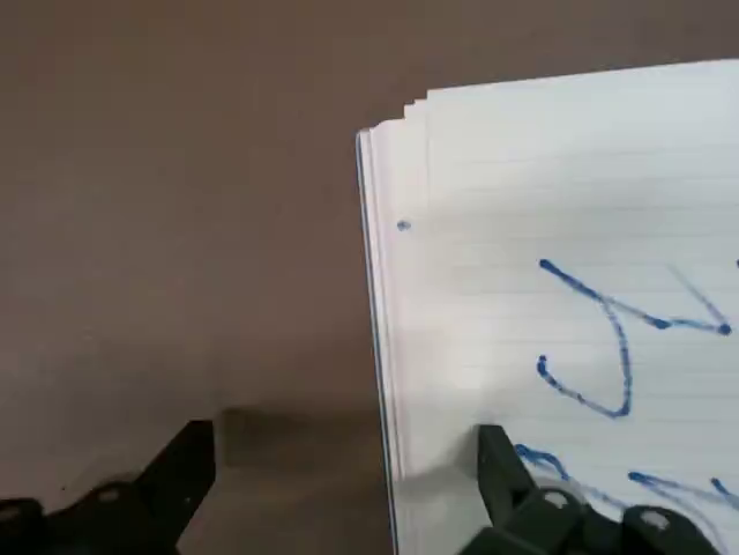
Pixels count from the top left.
In camera coordinates, the spot at pixel [435, 160] has a depth of 140 mm.
Along the camera's viewing axis, the spot at pixel [141, 383] is 156 mm out.
The spot at pixel [375, 471] is at a depth of 150 mm.
The spot at pixel [473, 352] appears at a camera distance of 141 mm.
The vector from the spot at pixel [473, 93] to the spot at pixel [473, 352] has a length of 81 mm.
The distance between the lens and the spot at pixel [473, 93] is 139 mm.
Measured point to point, the spot at pixel [141, 383] and the spot at pixel [240, 243] are 61 mm apart.
